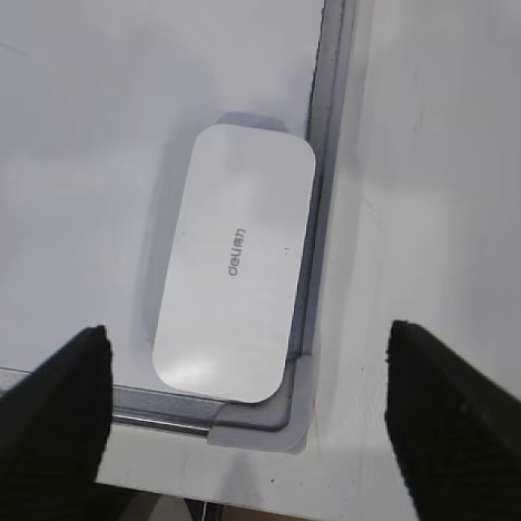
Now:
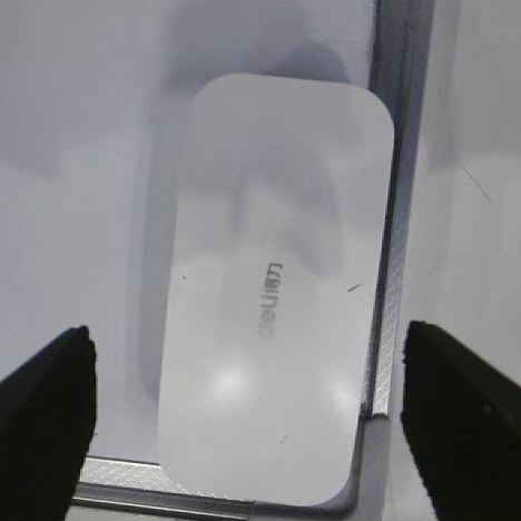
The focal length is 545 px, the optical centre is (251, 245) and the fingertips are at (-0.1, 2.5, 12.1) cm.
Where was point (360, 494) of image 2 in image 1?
[291, 414]
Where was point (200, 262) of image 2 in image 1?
[193, 223]
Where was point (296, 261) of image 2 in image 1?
[255, 228]
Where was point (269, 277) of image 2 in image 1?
[236, 237]
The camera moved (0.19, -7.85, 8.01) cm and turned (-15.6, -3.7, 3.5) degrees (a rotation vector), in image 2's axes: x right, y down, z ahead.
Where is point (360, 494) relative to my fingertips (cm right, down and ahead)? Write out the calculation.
In image 1: (291, 414)
Lens distortion: small
Corrected for the turn = (291, 414) rotated by (15.6, 3.7, -3.5) degrees = (330, 257)
Parallax in y = 257 - 494 = -237 px
Pixels from centre = 257 - 245 = 12 px
Depth = (focal length * move down - pixels from centre * move ahead) / parallax = (545 * (-7.85) - 12 * 8.01) / (-237) = (-4278.25 - 96.12) / (-237) = -4374.37 / (-237) = 18.5 cm
Right of the camera = (x - centre x) * depth / focal length = (360 - 251) * 18.5 / 545 = 3.7 cm
Down from the camera = (y - centre y) * depth / focal length = (494 - 245) * 18.5 / 545 = 8.5 cm
From the fingertips = (right, down, depth) - fingertips = (3.7, 8.5, 18.5) - (-0.1, 2.5, 12.1) = (3.8, 6.0, 6.4) cm
Between the fingers? no
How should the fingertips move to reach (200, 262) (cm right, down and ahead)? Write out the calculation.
In image 1: (193, 223)
Lens distortion: small
Corrected for the turn = (193, 223) rotated by (15.6, 3.7, -3.5) degrees = (221, 72)
Parallax in y = 72 - 262 = -190 px
Pixels from centre = 72 - 245 = -173 px
Depth = (focal length * move down - pixels from centre * move ahead) / parallax = (545 * (-7.85) - (-173) * 8.01) / (-190) = (-4278.25 - (-1385.73)) / (-190) = -2892.52 / (-190) = 15.2 cm
Right of the camera = (x - centre x) * depth / focal length = (200 - 251) * 15.2 / 545 = -1.4 cm
Down from the camera = (y - centre y) * depth / focal length = (262 - 245) * 15.2 / 545 = 0.5 cm
From the fingertips = (right, down, depth) - fingertips = (-1.4, 0.5, 15.2) - (-0.1, 2.5, 12.1) = (-1.3, -2.0, 3.1) cm
Between the fingers? no
